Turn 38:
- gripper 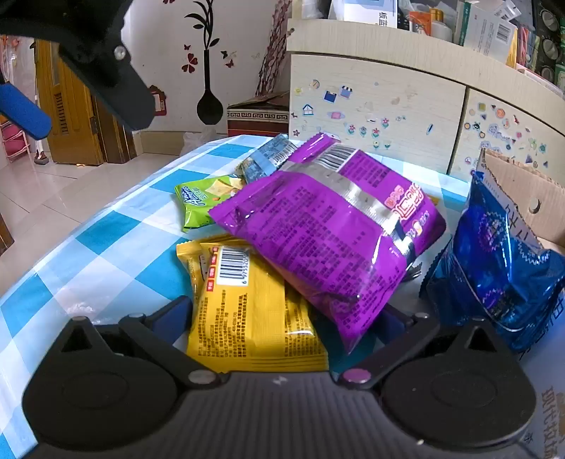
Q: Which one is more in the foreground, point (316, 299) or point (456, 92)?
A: point (316, 299)
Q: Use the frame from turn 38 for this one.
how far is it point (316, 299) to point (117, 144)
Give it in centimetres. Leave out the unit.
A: 128.7
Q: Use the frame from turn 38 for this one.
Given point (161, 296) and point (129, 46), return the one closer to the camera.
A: point (161, 296)
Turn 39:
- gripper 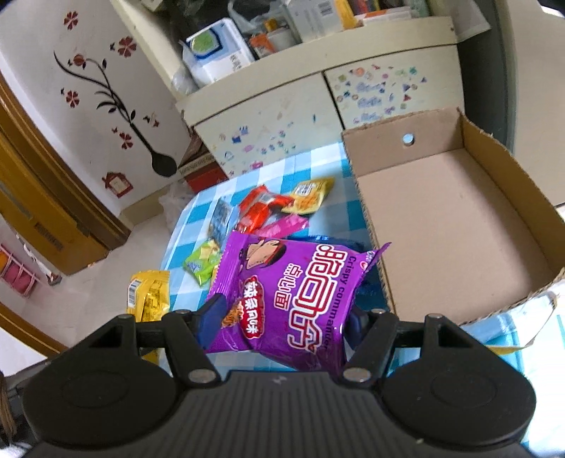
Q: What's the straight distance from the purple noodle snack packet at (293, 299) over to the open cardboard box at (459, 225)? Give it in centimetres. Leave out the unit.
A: 23.6
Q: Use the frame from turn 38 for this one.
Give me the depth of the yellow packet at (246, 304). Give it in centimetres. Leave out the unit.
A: 12.0
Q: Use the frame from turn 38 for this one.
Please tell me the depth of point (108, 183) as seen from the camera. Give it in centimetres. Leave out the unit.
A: 92.1
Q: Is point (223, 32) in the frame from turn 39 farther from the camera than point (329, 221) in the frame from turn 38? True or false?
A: True.
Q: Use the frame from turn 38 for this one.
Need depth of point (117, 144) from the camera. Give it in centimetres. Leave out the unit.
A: 102.0
